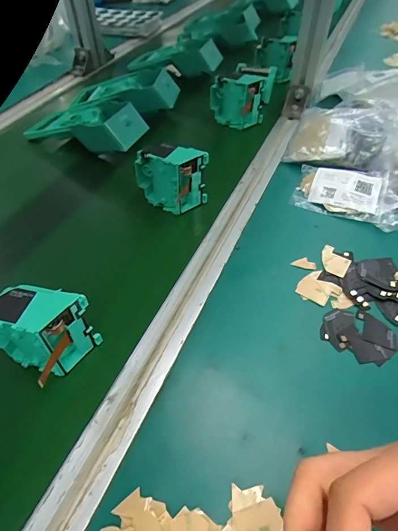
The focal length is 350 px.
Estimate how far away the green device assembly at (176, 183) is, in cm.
42.5
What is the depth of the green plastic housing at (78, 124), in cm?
53.9
